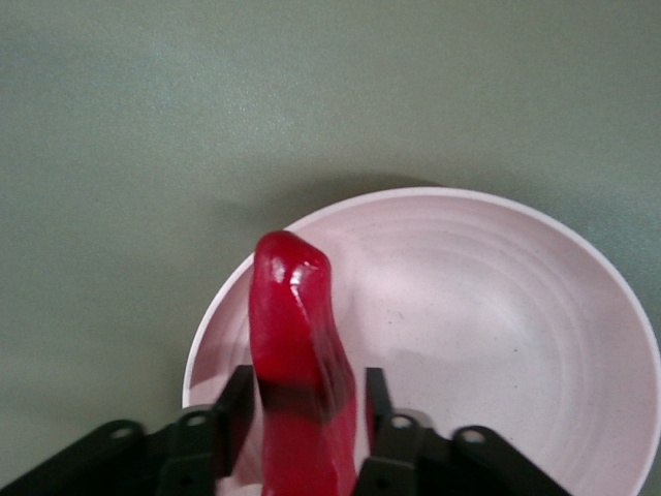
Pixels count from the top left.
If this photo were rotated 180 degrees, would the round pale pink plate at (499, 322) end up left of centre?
yes
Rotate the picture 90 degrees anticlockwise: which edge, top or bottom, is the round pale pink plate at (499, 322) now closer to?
top
